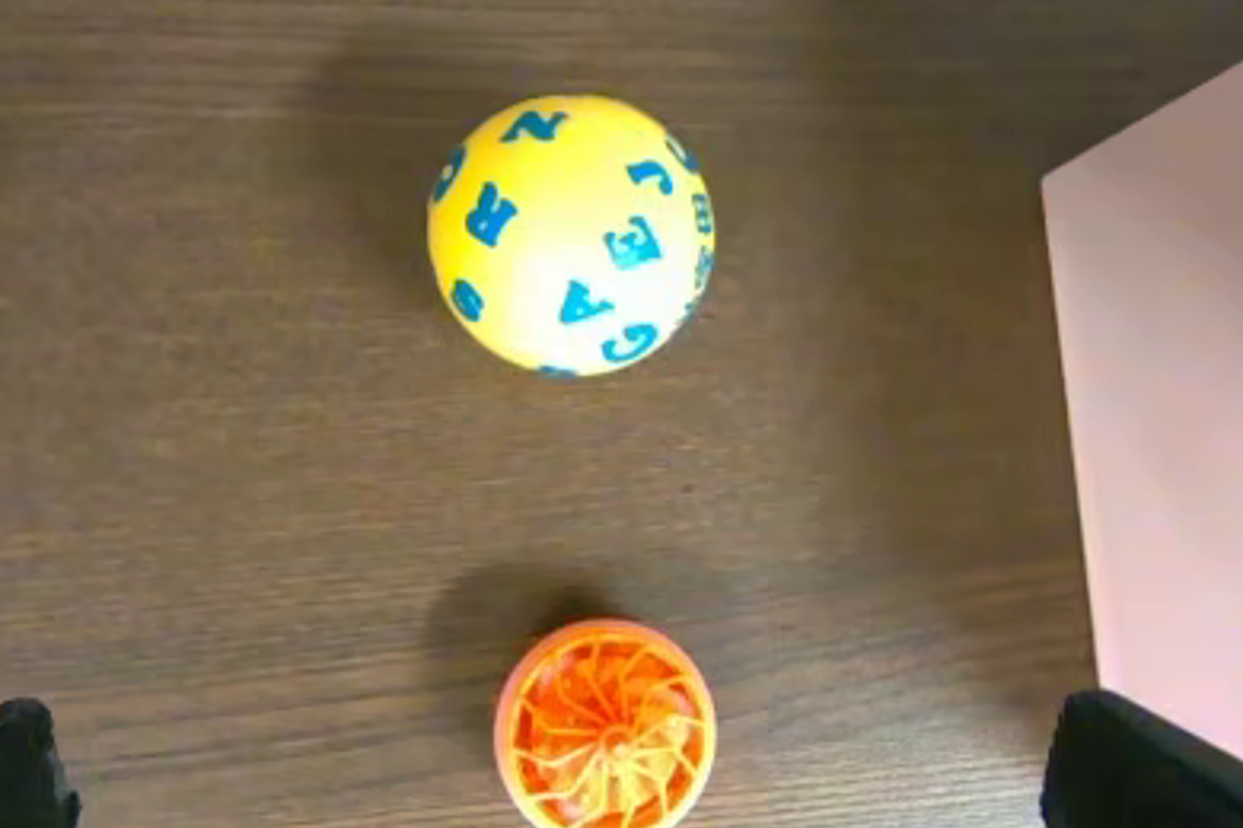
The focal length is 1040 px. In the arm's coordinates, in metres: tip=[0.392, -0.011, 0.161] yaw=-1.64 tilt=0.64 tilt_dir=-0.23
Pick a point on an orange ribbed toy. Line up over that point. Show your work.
Orange ribbed toy: at (603, 740)
Where the gripper would land: (484, 633)
Offset right in the image: about 0.026 m
Offset up in the image: about -0.021 m
Image right, in the arm's axes = (cos(yaw), sin(yaw)) = (cos(-1.64), sin(-1.64)) = (-0.069, -0.998)
Image up, in the arm's axes = (-sin(yaw), cos(yaw)) = (0.998, -0.069)
Move = offset right * image right + offset up * image up = 0.026 * (-0.069, -0.998) + (-0.021) * (0.998, -0.069) = (-0.023, -0.024) m
New position = tip + move = (0.392, -0.011) + (-0.023, -0.024) = (0.369, -0.035) m
Length of the move = sqrt((-0.023)^2 + (-0.024)^2) = 0.033 m
Lined up already (within 0.02 m)? 0.033 >= 0.02, so no
